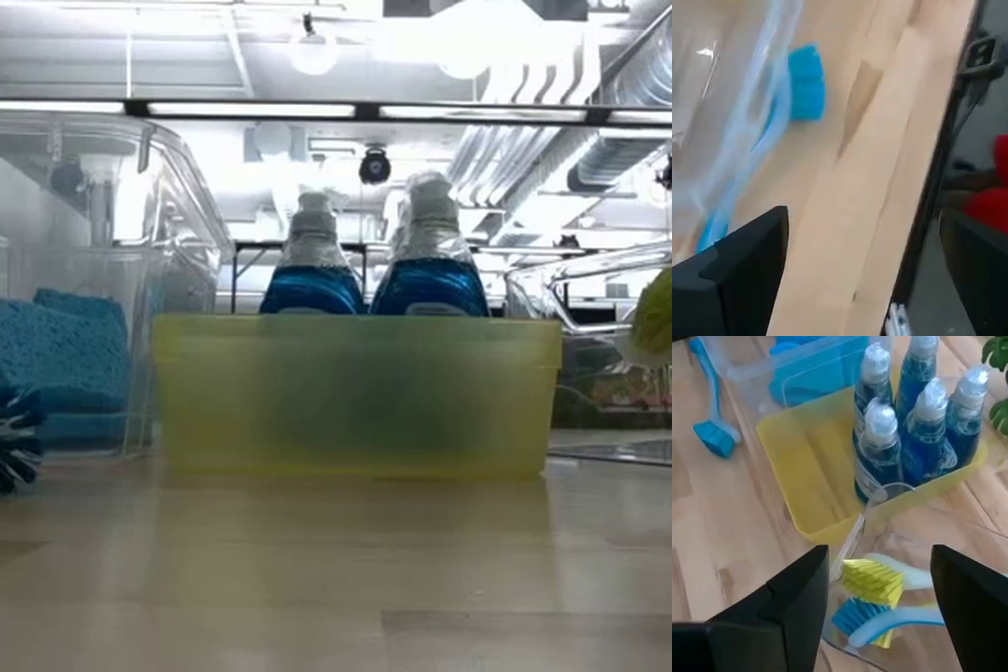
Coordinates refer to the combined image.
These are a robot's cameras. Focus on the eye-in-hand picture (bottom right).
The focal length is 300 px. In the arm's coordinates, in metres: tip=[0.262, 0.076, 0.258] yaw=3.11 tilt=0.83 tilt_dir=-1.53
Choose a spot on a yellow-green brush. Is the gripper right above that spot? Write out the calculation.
Yellow-green brush: at (873, 581)
Spot straight below the gripper: (883, 618)
Error right in the picture ≈ -0.008 m
Error up in the picture ≈ 0.029 m
Picture right, in the arm's axes = (cos(yaw), sin(yaw)) = (cos(3.11), sin(3.11)) = (-1.000, 0.032)
Picture up, in the arm's axes = (-sin(yaw), cos(yaw)) = (-0.032, -1.000)
Move = error right · picture right + error up · picture up = -0.008 · (-1.000, 0.032) + 0.029 · (-0.032, -1.000) = (0.007, -0.029) m
New position = tip + move = (0.262, 0.076) + (0.007, -0.029) = (0.269, 0.047) m
Distance to move = √(0.007² + (-0.029)²) = 0.030 m
Lined up (within 0.02 m)? 0.030 ≥ 0.02, so no
